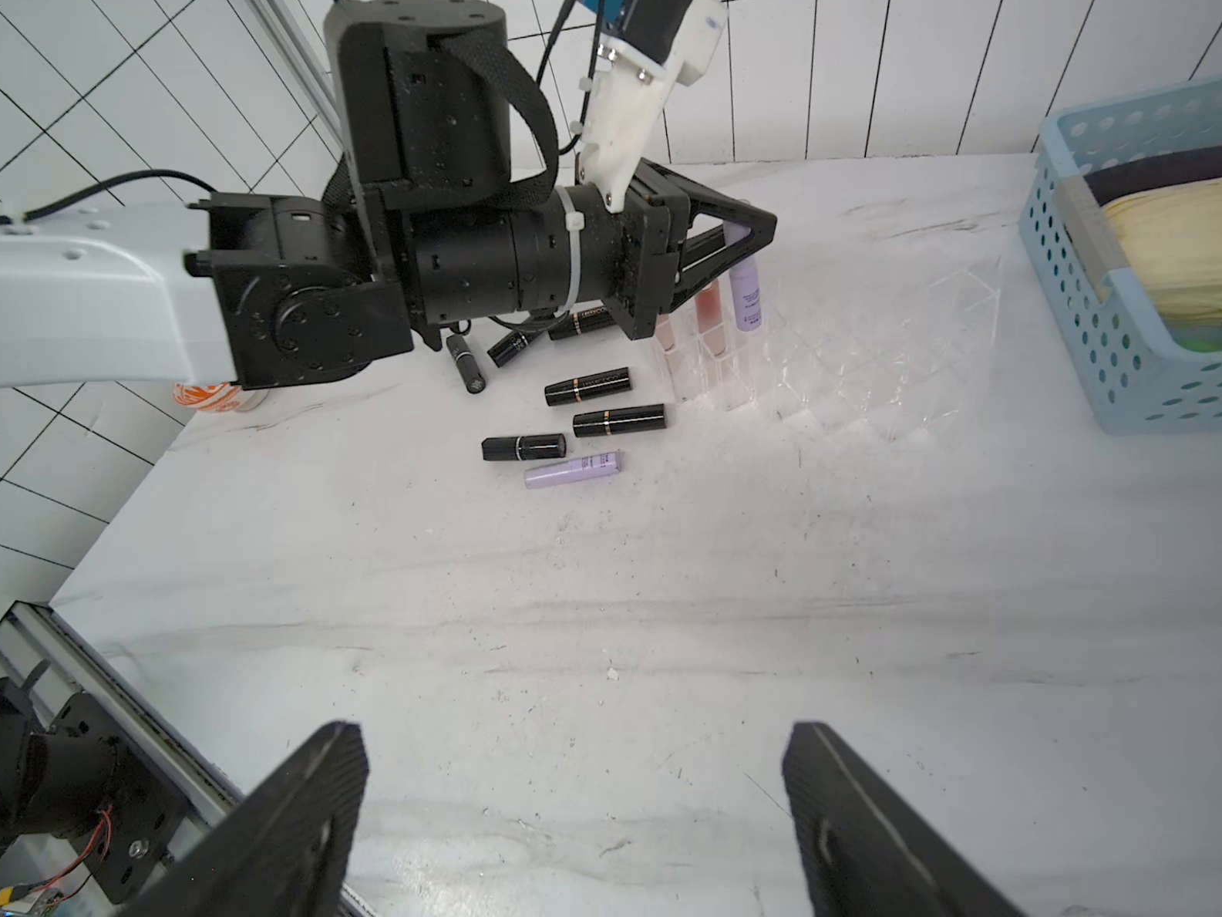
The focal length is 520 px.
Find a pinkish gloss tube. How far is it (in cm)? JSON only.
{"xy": [602, 465], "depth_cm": 42.6}
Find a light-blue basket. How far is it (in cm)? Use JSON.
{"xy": [1157, 385], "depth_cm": 28.5}
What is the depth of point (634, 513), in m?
0.41
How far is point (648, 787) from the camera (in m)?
0.32
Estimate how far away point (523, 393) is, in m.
0.51
